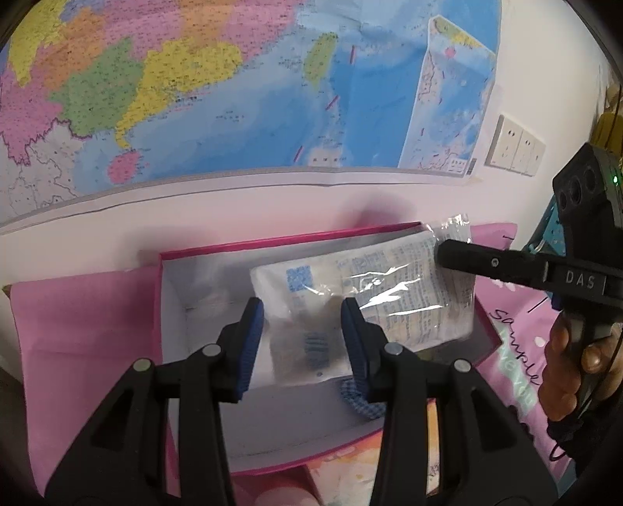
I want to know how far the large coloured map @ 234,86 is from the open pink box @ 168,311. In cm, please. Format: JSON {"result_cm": 18.6}
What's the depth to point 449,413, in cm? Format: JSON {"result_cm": 4.7}
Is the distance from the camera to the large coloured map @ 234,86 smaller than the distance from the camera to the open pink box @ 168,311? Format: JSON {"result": true}
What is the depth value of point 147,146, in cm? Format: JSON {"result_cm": 15.5}
